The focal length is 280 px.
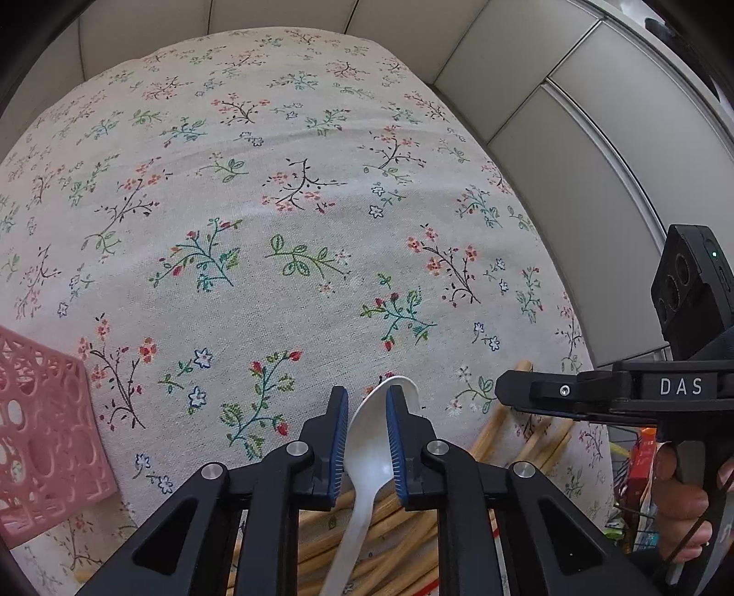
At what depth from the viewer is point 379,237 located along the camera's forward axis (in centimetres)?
16.5

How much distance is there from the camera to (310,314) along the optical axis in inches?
5.46

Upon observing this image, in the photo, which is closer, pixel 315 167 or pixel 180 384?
pixel 180 384

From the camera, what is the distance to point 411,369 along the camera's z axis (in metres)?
0.15

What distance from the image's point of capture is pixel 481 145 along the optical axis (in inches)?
29.39

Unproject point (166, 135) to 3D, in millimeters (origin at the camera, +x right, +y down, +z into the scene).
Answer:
(-157, -145, 141)

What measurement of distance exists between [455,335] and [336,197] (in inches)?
4.43

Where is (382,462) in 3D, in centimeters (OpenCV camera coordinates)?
(0.6, 6.4, 11.8)

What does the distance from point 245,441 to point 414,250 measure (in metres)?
0.14

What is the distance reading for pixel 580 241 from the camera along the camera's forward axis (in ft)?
1.83

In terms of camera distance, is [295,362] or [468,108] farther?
[468,108]

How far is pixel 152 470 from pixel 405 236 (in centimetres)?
19.4

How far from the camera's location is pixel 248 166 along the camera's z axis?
15.5 cm

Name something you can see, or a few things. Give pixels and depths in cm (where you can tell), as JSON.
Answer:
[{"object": "pink perforated basket", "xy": [41, 449]}, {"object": "flowered tablecloth", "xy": [294, 257], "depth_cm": 14.4}, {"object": "white plastic spoon", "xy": [372, 449], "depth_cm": 11.8}]

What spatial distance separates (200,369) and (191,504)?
0.07m

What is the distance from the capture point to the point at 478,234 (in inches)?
7.70

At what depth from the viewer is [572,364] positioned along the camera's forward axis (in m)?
0.20

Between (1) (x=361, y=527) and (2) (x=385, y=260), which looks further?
(2) (x=385, y=260)
